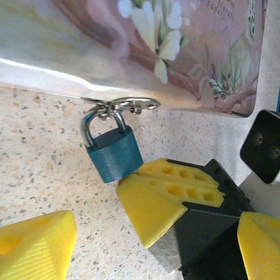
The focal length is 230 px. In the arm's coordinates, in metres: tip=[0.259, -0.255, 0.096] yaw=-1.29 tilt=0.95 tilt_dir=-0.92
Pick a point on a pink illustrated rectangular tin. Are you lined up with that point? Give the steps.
Pink illustrated rectangular tin: pixel (171, 52)
Where the gripper would land if lowered vertically: (51, 179)
Gap right in the picture ≈ 0.008 m
Gap up in the picture ≈ 0.067 m
Picture right, in the arm's axes = (cos(yaw), sin(yaw)) = (cos(-1.29), sin(-1.29)) = (0.277, -0.961)
Picture up, in the arm's axes = (-sin(yaw), cos(yaw)) = (0.961, 0.277)
Move = gap right × picture right + gap up × picture up = 0.008 × (0.277, -0.961) + 0.067 × (0.961, 0.277) = (0.067, 0.011) m
Target = tip + move = (0.259, -0.255) + (0.067, 0.011) = (0.326, -0.244) m
Distance to move = √(0.067² + 0.011²) = 0.068 m
Lined up (within 0.02 m)? 0.068 ≥ 0.02, so no
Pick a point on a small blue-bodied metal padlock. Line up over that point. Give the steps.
Small blue-bodied metal padlock: pixel (113, 154)
Where the gripper would land if lowered vertically: (51, 179)
Gap right in the picture ≈ 0.005 m
Gap up in the picture ≈ 0.024 m
Picture right, in the arm's axes = (cos(yaw), sin(yaw)) = (cos(-1.29), sin(-1.29)) = (0.277, -0.961)
Picture up, in the arm's axes = (-sin(yaw), cos(yaw)) = (0.961, 0.277)
Move = gap right × picture right + gap up × picture up = 0.005 × (0.277, -0.961) + 0.024 × (0.961, 0.277) = (0.024, 0.002) m
Target = tip + move = (0.259, -0.255) + (0.024, 0.002) = (0.283, -0.253) m
Distance to move = √(0.024² + 0.002²) = 0.024 m
Lined up before moving (within 0.02 m)? 0.024 ≥ 0.02, so no
